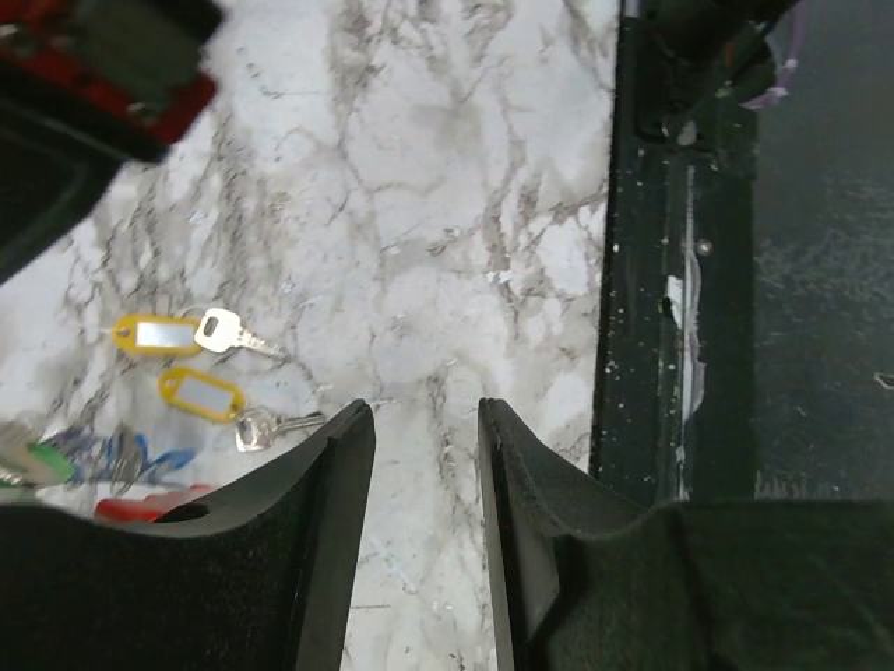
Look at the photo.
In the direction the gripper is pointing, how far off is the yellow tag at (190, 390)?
About 10.1 cm
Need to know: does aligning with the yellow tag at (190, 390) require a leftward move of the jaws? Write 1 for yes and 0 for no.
1
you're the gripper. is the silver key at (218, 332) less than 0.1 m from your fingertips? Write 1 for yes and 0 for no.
0
